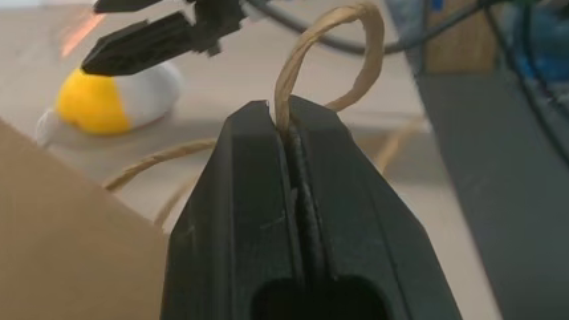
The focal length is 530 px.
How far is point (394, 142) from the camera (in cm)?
35.7
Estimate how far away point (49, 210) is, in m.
0.12
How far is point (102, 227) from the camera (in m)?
0.12
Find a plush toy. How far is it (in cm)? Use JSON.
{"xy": [97, 104], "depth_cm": 37.9}
